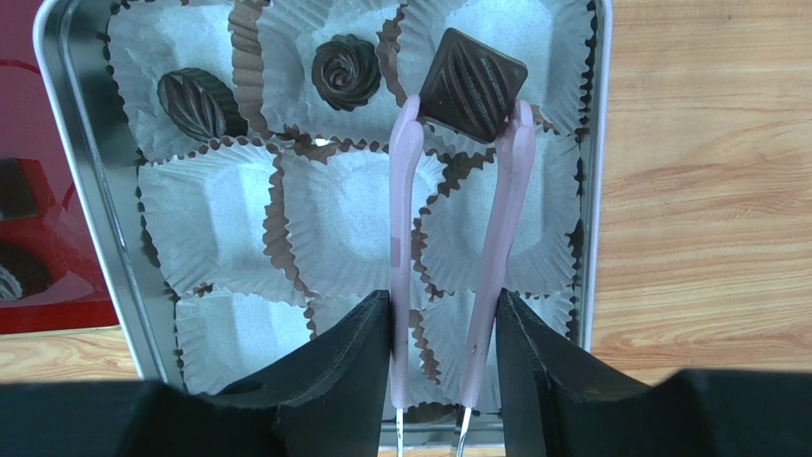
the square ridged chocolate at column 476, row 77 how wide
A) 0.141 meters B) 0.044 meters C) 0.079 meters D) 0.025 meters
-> D
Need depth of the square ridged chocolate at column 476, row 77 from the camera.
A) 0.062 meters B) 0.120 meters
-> B
